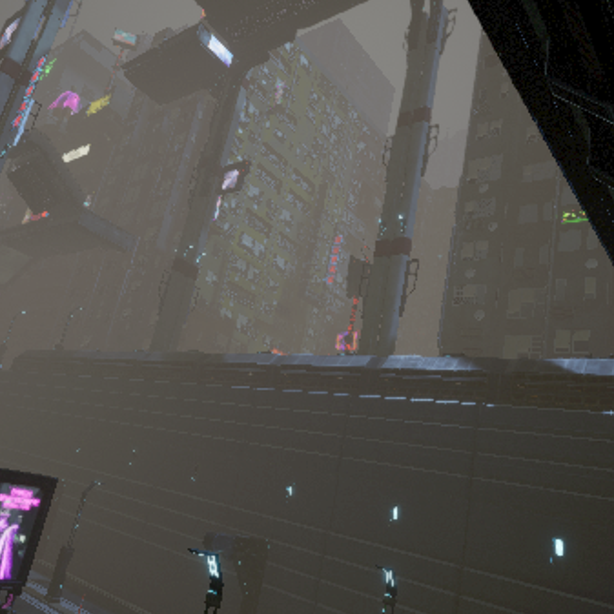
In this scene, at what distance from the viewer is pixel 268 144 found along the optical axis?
69945 mm

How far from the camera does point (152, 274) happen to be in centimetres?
5940

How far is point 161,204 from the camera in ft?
205

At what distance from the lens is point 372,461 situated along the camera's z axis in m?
24.9

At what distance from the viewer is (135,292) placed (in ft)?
193

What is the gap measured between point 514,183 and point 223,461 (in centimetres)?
2577

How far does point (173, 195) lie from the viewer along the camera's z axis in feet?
204

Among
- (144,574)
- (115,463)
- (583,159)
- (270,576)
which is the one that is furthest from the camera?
(115,463)

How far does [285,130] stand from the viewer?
238 feet

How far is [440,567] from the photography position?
2168 centimetres

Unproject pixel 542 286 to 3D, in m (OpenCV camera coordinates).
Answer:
(13.92, -1.22, 35.32)

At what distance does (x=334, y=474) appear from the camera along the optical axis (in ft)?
84.8

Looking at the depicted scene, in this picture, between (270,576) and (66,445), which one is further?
(66,445)

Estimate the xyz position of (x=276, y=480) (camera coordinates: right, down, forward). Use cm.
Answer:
(-153, 825, 2781)

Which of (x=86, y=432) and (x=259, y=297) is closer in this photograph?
(x=86, y=432)

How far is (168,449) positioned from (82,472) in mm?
7857

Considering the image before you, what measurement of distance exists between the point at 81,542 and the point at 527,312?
30249 millimetres

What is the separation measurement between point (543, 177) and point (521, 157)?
7.54 feet

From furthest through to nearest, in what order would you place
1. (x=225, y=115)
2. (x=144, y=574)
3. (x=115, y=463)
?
1. (x=225, y=115)
2. (x=115, y=463)
3. (x=144, y=574)

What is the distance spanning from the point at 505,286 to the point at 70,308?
4933 centimetres

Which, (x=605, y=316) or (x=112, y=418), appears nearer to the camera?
(x=605, y=316)

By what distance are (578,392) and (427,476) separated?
21.2ft

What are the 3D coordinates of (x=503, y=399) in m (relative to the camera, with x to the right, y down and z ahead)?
(7.60, 3.60, 22.98)
